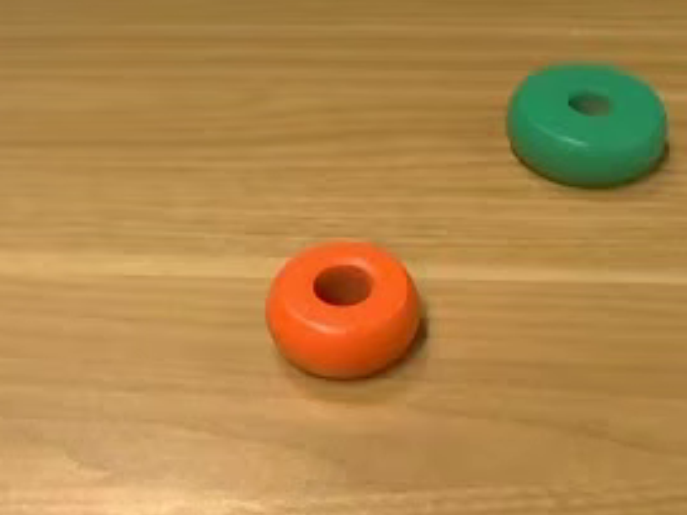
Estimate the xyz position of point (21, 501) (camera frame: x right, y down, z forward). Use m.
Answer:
(-0.079, 0.060, 0.252)

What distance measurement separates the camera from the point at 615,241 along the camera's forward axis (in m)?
0.320

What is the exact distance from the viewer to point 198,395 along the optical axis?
27.7cm

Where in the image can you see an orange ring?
(342, 339)

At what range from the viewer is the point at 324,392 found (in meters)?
0.276

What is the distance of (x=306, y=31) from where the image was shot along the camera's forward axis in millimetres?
425

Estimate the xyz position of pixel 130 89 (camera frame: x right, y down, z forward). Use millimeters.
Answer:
(-81, -65, 394)

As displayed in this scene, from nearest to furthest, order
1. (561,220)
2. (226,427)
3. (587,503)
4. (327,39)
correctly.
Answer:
1. (587,503)
2. (226,427)
3. (561,220)
4. (327,39)

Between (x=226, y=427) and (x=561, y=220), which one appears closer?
(x=226, y=427)

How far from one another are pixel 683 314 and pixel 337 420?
0.112m

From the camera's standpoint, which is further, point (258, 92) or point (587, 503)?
point (258, 92)

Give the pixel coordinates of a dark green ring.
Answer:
(587, 160)

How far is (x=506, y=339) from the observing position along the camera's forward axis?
0.947ft

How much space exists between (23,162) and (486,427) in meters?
0.194

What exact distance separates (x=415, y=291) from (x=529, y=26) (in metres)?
0.193

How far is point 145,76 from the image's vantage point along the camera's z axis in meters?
0.400

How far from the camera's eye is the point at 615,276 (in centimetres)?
30.7

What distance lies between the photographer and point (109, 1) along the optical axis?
44.8 cm

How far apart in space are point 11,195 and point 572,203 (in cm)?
19.0
